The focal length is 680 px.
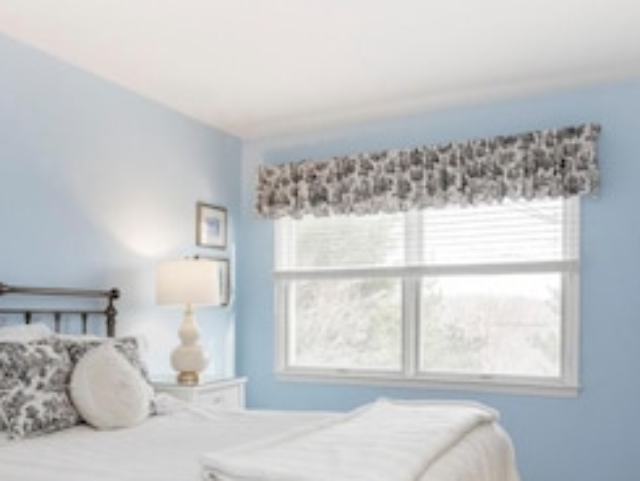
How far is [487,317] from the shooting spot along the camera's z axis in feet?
14.0

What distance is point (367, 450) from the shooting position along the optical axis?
6.16ft

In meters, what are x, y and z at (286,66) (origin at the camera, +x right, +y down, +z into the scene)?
(-0.19, -0.89, 3.77)

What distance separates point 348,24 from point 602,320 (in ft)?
7.19

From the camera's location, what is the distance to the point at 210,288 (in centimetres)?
388

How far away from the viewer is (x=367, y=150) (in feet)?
15.4

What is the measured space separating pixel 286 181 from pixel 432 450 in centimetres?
308

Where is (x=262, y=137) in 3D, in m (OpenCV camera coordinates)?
(-0.43, -0.71, 5.03)

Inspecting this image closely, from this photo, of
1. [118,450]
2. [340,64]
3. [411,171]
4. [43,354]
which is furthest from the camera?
[411,171]

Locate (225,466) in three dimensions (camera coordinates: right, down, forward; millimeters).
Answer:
(-243, 582, 1662)

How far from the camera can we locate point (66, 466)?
188cm

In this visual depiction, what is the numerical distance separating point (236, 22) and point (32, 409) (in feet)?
6.31

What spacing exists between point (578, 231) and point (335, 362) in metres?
1.76

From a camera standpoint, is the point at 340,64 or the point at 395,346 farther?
the point at 395,346

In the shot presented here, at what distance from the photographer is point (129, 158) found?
399 cm

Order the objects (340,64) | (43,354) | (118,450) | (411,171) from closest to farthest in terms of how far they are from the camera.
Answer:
1. (118,450)
2. (43,354)
3. (340,64)
4. (411,171)

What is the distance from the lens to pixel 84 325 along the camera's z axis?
3.57 meters

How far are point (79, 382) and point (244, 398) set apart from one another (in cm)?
203

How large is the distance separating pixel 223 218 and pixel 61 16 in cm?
194

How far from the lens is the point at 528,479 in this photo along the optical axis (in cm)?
402

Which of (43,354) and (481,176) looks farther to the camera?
(481,176)

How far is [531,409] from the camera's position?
407 cm
